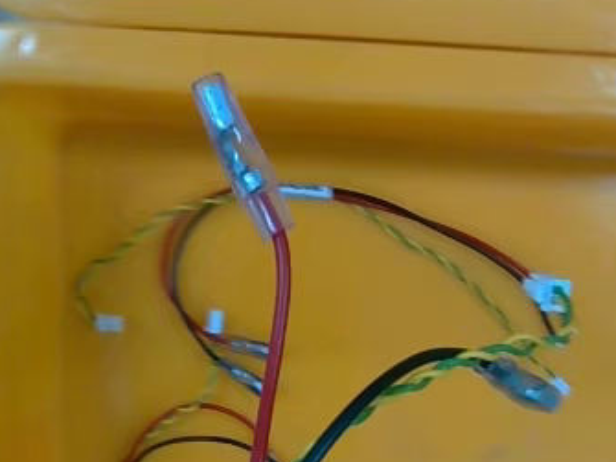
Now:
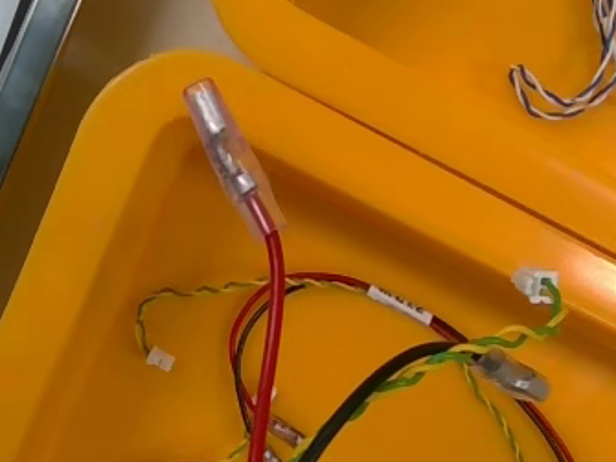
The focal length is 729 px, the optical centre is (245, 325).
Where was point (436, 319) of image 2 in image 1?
[338, 190]
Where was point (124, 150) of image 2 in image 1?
out of view
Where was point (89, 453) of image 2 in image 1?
[89, 432]
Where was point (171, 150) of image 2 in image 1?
out of view
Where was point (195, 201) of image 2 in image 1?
[85, 175]
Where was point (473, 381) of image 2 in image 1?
[396, 232]
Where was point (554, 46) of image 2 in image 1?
out of view
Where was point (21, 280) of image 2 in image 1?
out of view
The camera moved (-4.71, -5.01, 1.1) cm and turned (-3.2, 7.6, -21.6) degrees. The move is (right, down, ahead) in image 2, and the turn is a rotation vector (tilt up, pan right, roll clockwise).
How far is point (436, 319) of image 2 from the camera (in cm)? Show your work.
Same point in image 1: (338, 190)
Lens distortion: small
With the camera's turn undone = (338, 190) rotated by (3.2, -7.6, 21.6) degrees = (294, 176)
Shift in y = 176 - 319 = -143 px
Pixels from centre = 176 - 325 = -149 px
Depth = (focal length × move down - pixels from centre × move ahead) / shift = (729 × (-5.01) - (-149) × 1.1) / (-143) = (-3652.29 - (-163.9)) / (-143) = -3488.39 / (-143) = 24.4 cm
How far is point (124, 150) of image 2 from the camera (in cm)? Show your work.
Same point in image 1: out of view, so can't triangulate
Depth ≈ 16.6 cm
